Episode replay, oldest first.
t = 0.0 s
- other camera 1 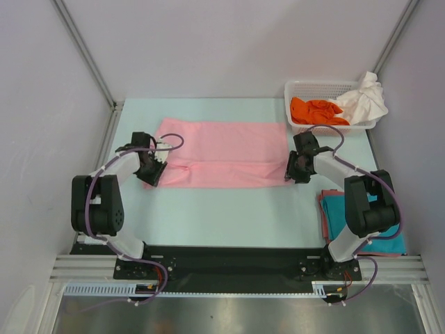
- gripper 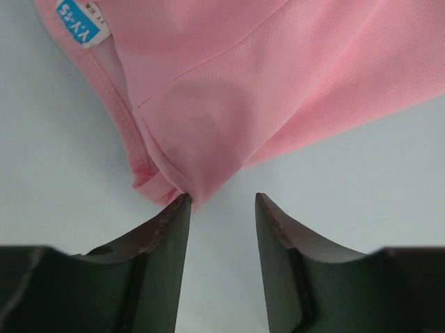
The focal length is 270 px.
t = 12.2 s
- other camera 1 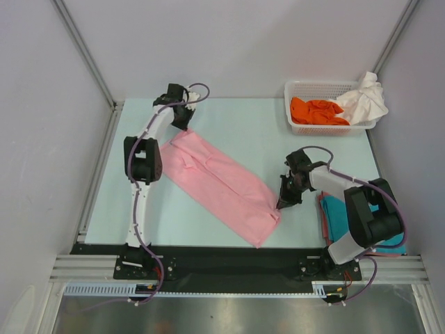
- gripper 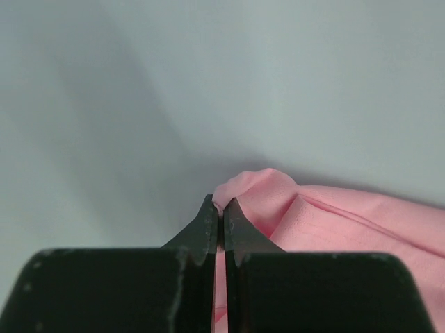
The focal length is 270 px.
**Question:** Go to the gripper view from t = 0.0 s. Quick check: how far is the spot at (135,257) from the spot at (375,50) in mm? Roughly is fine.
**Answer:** 143 mm.

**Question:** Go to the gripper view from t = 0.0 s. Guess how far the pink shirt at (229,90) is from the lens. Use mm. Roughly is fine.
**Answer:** 138 mm.

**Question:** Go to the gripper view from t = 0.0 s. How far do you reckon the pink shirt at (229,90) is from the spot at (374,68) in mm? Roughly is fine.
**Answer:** 75 mm.

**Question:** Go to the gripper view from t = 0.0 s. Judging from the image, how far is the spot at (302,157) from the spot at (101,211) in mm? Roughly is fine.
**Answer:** 151 mm.

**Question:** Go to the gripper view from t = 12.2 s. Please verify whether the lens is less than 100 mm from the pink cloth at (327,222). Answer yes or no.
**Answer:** No.

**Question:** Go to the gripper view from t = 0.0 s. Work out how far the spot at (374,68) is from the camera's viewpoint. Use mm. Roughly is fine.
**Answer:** 138 mm.

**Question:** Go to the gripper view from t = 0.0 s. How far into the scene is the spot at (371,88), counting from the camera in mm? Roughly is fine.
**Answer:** 142 mm.

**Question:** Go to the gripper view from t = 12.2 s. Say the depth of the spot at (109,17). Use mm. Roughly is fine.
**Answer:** 133 mm.

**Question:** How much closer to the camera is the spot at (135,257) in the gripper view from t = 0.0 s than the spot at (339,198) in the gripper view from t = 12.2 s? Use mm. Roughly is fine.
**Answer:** 87 mm.

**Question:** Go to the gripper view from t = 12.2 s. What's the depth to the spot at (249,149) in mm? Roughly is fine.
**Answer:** 151 mm.

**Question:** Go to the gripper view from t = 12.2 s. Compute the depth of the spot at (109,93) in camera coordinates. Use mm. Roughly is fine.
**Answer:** 146 mm.

